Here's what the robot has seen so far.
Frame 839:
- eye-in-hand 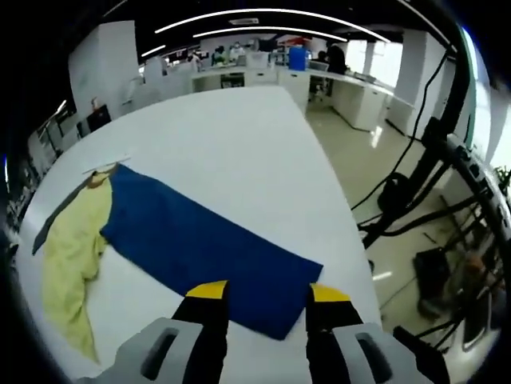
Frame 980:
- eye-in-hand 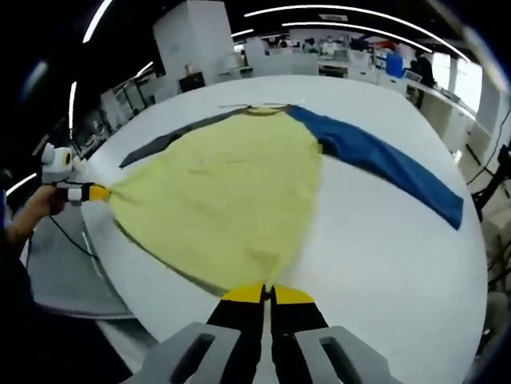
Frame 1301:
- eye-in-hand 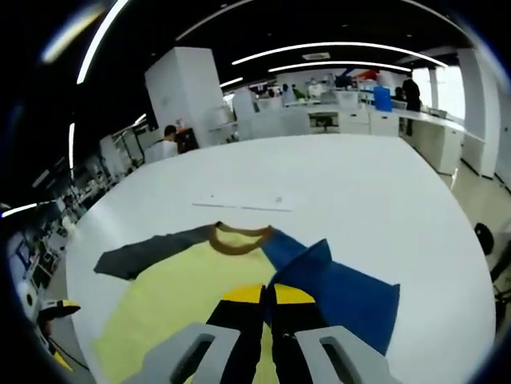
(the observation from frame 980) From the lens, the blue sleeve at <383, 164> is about 8 inches away.
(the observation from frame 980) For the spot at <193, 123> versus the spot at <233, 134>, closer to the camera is the spot at <233, 134>.
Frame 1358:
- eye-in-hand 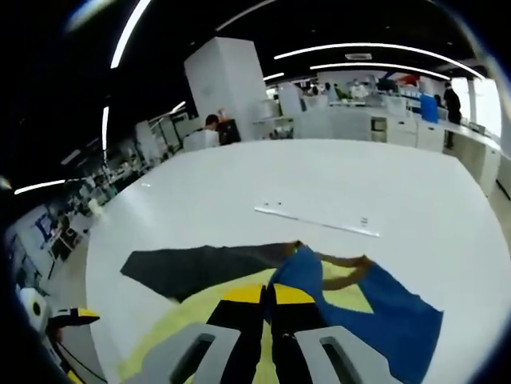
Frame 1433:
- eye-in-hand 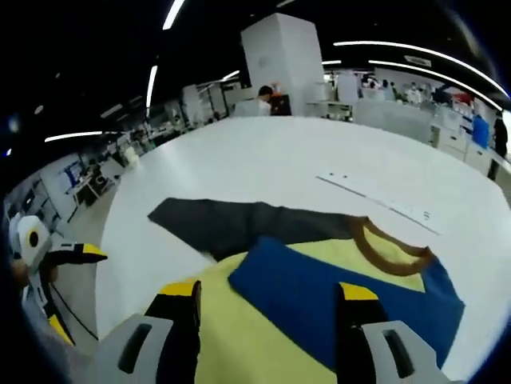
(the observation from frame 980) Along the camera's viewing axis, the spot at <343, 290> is 5 inches out.
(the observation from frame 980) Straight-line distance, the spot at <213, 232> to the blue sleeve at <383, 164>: 10 inches.
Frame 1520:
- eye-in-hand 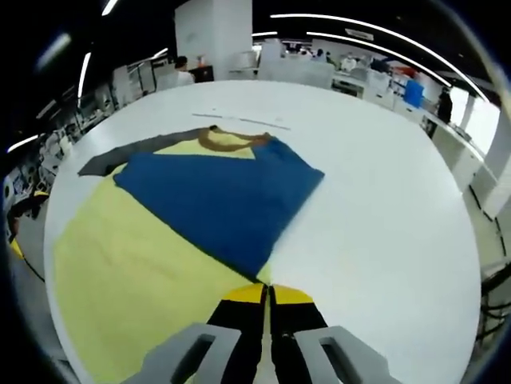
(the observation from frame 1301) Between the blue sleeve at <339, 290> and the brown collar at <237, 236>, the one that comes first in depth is the blue sleeve.
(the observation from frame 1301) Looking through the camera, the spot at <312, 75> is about 161 inches away.
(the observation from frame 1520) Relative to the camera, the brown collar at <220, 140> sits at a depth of 10 inches.
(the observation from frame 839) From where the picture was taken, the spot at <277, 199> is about 9 inches away.
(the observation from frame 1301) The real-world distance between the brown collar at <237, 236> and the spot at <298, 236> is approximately 4 inches.
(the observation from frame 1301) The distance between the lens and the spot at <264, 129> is 37 inches.
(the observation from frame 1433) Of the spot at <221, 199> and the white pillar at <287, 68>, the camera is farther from the white pillar at <287, 68>.
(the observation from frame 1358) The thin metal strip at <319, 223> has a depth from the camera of 13 inches.
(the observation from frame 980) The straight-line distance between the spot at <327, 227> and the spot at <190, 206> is 7 inches.
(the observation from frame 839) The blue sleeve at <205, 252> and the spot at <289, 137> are 11 inches apart.
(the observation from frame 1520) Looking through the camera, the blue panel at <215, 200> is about 7 inches away.
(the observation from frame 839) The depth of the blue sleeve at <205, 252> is 7 inches.
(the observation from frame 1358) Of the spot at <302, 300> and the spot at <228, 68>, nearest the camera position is the spot at <302, 300>.
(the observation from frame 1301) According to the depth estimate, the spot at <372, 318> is 5 inches from the camera.
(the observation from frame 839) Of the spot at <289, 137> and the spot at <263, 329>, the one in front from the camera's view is the spot at <263, 329>.
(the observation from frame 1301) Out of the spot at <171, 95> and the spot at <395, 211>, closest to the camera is the spot at <395, 211>.
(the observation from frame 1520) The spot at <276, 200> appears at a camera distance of 7 inches.
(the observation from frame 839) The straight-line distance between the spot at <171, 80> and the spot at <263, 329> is 46 inches.
